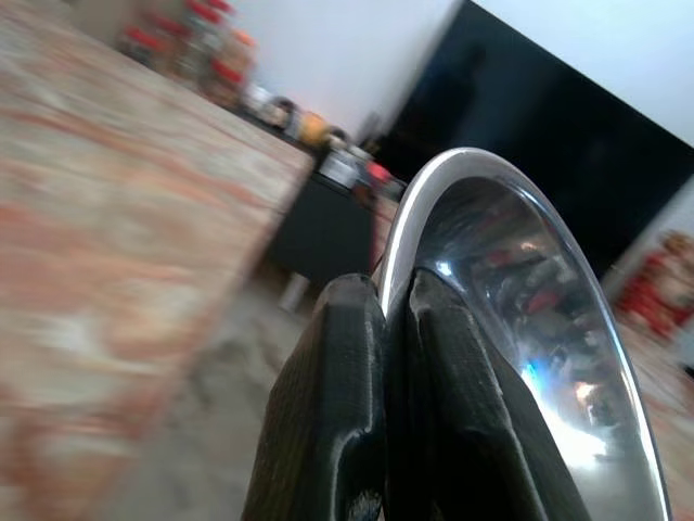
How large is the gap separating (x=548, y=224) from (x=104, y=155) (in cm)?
41.6

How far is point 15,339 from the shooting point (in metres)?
0.224

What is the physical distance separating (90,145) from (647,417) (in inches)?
19.24

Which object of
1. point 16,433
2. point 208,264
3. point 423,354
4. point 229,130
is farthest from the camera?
point 229,130

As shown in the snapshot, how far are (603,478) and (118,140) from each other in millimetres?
509

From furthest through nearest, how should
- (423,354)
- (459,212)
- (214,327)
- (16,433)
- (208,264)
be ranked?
(208,264) > (214,327) > (16,433) > (459,212) > (423,354)

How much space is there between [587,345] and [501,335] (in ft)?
0.138

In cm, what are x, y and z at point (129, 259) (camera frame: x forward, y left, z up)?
(32.1, 16.3, 0.2)

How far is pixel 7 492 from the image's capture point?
17.1 cm

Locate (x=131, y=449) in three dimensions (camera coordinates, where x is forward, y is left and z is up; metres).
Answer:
(0.209, 0.105, -0.090)

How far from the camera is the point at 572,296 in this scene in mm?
197

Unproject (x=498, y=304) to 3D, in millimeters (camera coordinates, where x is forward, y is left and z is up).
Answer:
(190, -63, -18)

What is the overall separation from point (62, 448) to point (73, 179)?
25.3 cm

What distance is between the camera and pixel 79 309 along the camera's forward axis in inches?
10.24

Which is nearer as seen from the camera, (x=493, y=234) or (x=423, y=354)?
(x=423, y=354)

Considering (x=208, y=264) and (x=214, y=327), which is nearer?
(x=214, y=327)

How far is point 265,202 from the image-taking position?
551 millimetres

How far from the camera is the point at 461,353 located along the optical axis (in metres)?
0.066

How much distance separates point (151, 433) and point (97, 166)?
28.9cm

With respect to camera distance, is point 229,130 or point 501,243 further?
point 229,130

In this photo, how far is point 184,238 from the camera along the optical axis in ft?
1.265

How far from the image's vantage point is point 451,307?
77mm

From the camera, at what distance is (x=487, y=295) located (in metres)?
0.187
